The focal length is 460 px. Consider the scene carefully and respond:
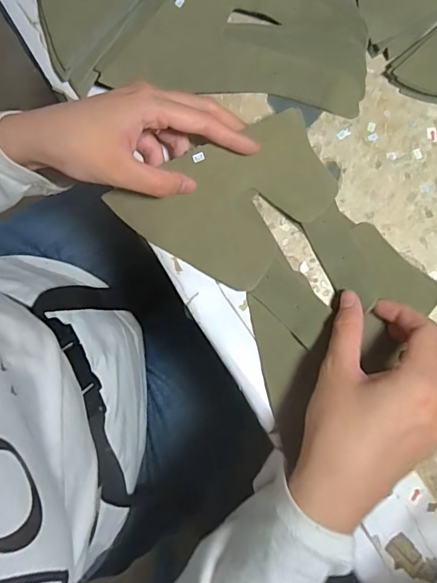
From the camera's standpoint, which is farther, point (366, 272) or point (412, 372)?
point (366, 272)

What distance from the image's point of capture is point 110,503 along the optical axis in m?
0.41

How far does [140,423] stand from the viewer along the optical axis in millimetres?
452

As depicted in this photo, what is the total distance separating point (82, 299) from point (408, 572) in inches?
11.59

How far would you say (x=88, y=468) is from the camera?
1.144 feet

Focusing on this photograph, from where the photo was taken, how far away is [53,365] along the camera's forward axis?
1.102 ft

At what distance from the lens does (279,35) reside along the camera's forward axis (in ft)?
1.03

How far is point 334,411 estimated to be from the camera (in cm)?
26.8

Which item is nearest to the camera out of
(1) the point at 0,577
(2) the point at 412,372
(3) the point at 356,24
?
(1) the point at 0,577

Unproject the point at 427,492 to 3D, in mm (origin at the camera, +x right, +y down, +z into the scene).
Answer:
(131, 116, 321)

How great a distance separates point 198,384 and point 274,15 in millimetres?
355

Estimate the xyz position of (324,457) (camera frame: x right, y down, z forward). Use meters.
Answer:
(0.055, 0.079, 0.263)

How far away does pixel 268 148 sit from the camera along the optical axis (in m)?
0.31

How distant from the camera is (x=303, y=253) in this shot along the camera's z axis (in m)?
0.33

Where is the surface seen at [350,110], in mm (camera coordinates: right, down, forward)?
(101, -139, 325)

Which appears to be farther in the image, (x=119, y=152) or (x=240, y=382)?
(x=240, y=382)

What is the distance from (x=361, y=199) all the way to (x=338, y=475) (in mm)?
175

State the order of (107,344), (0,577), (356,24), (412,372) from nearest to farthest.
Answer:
(0,577) < (412,372) < (356,24) < (107,344)

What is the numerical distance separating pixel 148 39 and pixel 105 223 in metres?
0.24

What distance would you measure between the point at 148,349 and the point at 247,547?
0.831ft

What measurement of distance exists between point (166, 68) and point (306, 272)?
0.592 ft

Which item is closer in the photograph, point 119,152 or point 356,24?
point 119,152

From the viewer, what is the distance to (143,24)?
1.017 feet
